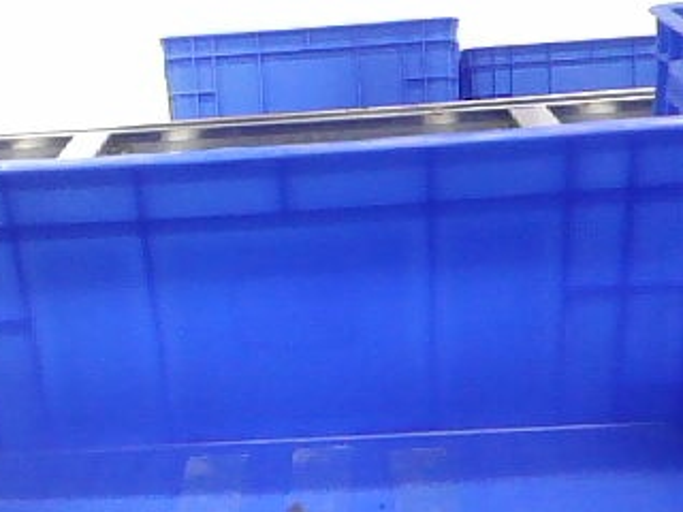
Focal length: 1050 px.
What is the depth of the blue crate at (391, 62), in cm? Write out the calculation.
Real size: about 41.8 cm
Edges: (167, 79), (457, 59)
Size in the image = sqrt((457 - 167)^2 + (79 - 59)^2) = 291 px
Depth = focal length * real size / size in the image = 1050 * 41.8 / 291 = 150.8 cm
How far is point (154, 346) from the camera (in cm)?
53.5
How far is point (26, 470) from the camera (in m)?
0.550
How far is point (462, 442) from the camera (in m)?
0.542
